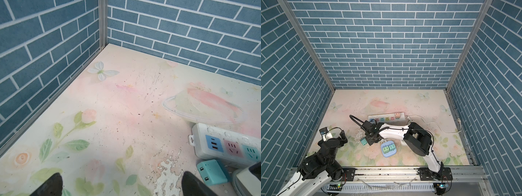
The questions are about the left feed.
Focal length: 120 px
The distance from the fingertips to the power strip seen at [234, 138] is 345 mm.
